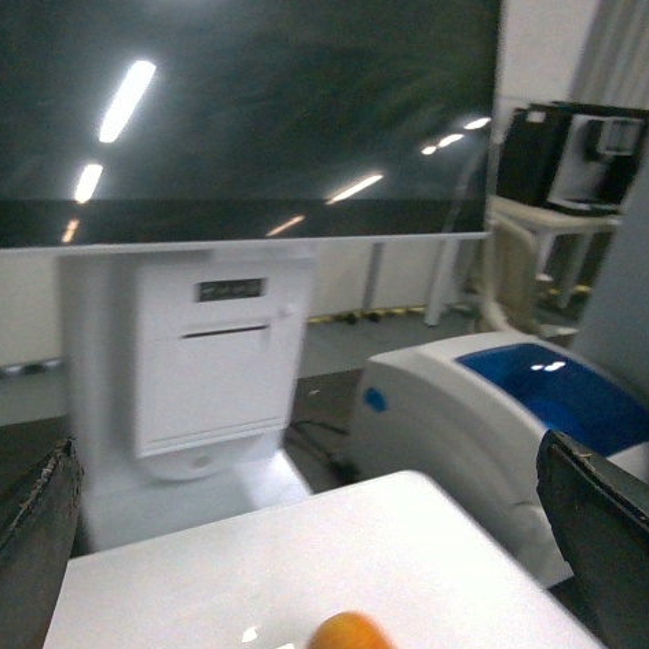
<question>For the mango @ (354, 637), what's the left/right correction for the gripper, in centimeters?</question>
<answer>right by 4.3 cm</answer>
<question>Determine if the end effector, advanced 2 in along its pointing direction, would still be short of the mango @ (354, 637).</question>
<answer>yes</answer>
